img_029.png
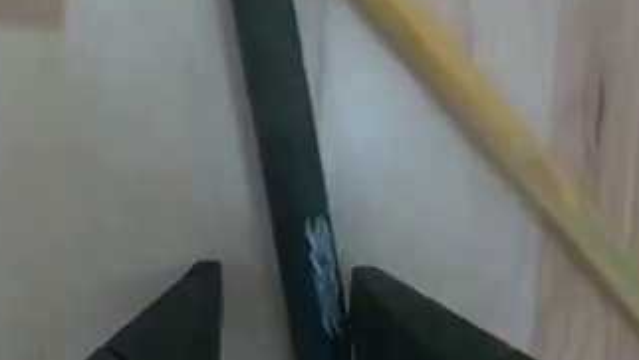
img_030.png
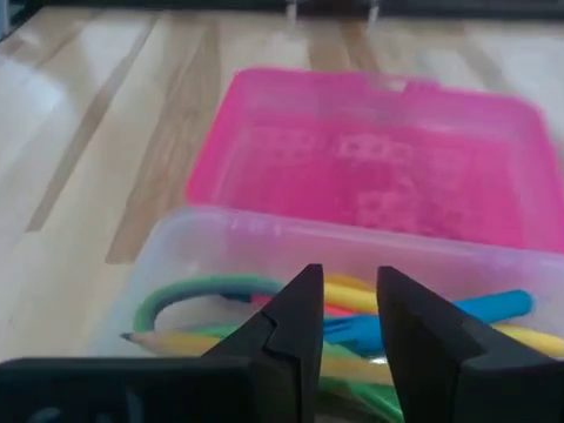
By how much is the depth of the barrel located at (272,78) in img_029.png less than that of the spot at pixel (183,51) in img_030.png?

12.6 inches

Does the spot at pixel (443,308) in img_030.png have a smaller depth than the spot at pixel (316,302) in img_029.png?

yes

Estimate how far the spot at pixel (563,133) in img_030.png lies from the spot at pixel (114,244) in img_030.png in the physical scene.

about 14.4 inches

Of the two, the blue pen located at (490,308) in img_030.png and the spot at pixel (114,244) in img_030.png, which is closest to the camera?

the blue pen located at (490,308) in img_030.png

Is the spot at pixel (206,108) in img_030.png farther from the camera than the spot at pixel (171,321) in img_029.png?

yes

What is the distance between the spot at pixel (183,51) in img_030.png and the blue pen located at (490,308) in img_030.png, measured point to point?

about 15.2 inches

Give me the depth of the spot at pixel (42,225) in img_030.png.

about 9.5 inches

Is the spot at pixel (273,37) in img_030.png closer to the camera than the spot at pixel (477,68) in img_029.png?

no

